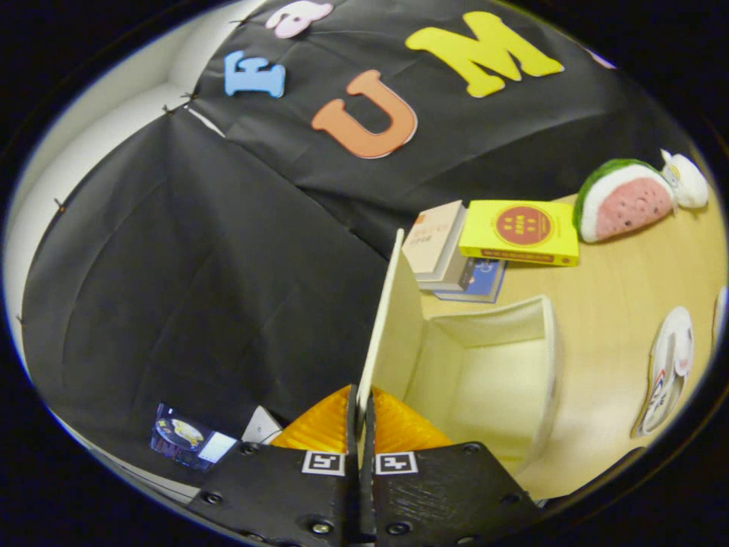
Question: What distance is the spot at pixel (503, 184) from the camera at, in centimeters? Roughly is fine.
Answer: 60 cm

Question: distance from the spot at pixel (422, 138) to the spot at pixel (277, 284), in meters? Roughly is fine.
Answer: 0.72 m

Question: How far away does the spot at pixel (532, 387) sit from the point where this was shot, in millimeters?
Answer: 281 mm

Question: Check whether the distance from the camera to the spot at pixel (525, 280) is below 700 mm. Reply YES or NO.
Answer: YES

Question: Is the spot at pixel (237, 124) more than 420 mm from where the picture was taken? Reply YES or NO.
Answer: YES

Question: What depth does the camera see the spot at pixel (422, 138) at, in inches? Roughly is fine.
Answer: 24 in

